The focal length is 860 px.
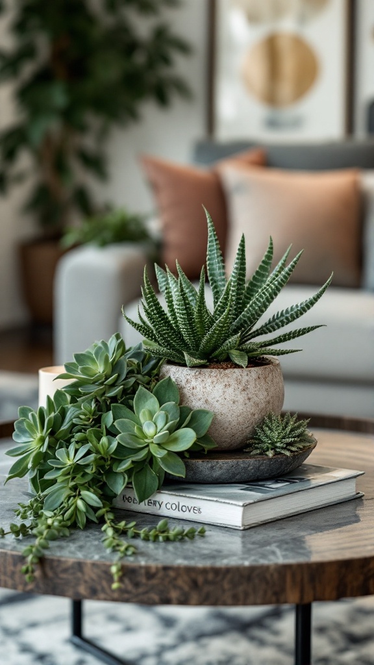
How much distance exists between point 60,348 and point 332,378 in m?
0.90

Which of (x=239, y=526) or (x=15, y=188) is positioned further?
(x=15, y=188)

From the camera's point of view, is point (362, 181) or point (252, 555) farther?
point (362, 181)

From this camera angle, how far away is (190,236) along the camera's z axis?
272 cm

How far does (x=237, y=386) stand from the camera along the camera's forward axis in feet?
3.00

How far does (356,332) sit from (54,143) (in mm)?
2730

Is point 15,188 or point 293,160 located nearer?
point 293,160

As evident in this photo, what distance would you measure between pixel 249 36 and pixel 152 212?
98cm

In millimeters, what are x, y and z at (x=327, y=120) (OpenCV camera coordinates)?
(667, -1006, 4098)

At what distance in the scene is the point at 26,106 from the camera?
13.4ft

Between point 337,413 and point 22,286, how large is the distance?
8.43 feet

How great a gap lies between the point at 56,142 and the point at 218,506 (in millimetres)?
3861

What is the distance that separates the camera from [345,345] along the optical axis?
217 centimetres

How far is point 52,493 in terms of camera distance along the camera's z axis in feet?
2.79

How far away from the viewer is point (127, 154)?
4.54m

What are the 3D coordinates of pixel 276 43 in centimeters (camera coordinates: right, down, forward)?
(43, -137, 411)

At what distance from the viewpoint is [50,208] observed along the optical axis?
4.38 m

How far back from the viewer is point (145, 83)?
166 inches

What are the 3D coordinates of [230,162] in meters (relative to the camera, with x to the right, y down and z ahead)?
(0.14, -0.56, 2.83)

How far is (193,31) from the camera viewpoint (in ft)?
14.2

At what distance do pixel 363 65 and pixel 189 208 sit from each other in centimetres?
175

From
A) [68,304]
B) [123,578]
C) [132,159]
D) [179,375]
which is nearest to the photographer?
[123,578]

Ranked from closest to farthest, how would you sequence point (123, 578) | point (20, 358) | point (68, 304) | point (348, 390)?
point (123, 578) < point (348, 390) < point (68, 304) < point (20, 358)
